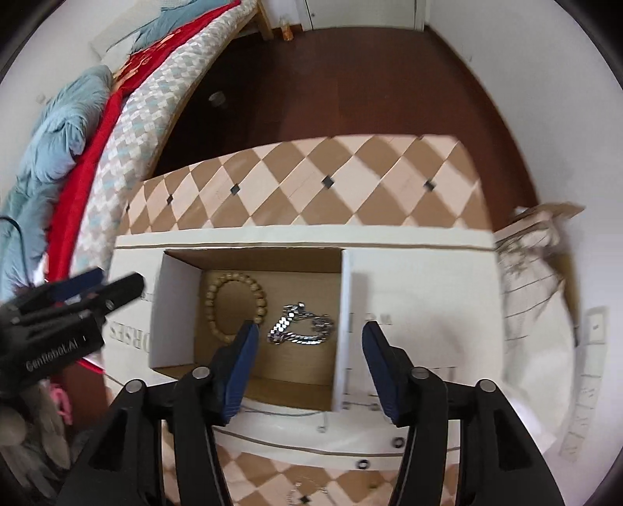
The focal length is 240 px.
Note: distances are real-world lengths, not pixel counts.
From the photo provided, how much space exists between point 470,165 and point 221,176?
0.333m

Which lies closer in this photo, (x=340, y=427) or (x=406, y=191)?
(x=340, y=427)

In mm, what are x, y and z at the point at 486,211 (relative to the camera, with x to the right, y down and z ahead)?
(207, -62, 222)

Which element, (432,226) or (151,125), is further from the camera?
(151,125)

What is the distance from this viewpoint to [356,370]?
21.1 cm

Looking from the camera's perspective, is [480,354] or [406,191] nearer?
[480,354]

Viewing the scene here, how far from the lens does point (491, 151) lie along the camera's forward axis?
691mm

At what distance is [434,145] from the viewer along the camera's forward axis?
9.95 inches

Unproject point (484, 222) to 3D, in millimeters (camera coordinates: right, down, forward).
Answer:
(199, -49, 219)

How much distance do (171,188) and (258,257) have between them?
0.229 metres

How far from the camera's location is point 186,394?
0.197ft

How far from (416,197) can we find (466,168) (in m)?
0.093

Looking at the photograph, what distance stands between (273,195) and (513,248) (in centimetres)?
52.6

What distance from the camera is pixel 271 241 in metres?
0.260

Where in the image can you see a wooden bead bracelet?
(234,308)

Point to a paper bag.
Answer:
(537, 249)

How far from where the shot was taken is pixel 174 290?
0.220 m

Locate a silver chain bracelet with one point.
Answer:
(302, 327)

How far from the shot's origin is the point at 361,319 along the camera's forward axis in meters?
0.223

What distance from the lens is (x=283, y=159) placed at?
28.5cm

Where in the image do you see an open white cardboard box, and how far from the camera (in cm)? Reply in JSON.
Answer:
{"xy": [175, 311], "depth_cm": 22.1}

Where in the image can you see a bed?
(117, 109)
